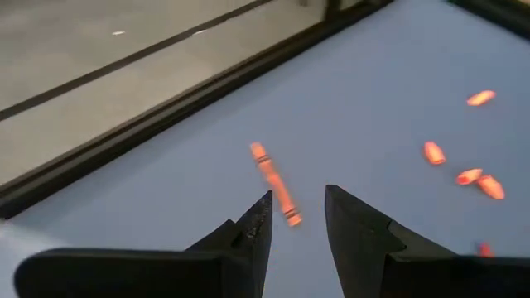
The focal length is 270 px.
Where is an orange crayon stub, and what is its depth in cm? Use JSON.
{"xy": [435, 156], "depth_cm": 28.0}
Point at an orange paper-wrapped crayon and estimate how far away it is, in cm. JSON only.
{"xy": [262, 158], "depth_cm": 26.8}
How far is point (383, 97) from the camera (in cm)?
32.9
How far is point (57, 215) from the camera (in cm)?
22.9
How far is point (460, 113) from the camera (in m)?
0.322
